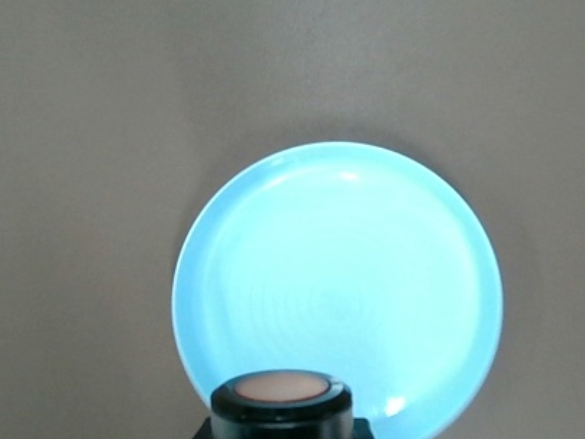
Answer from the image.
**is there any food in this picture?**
no, there isn't any.

**Next, the distance between the blue plate at (x=338, y=289) and the point at (x=281, y=429). Give it in centimetres. A rough figure will do. Spell it out.**
twenty-one centimetres

**In this picture, how far from the camera is the point at (x=281, y=429), in centimetres? A rough figure will do. Spell it out.**
twelve centimetres

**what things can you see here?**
a round light blue plate on a grey surface, and a black cylindrical part with a pinkish top at the bottom edge.

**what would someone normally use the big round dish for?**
it's normally used for serving or eating food.

**Tell me the distance between the camera and the blue plate at (x=338, y=289). Give it in centimetres. A rough figure will do. Spell it out.**
thirty-three centimetres

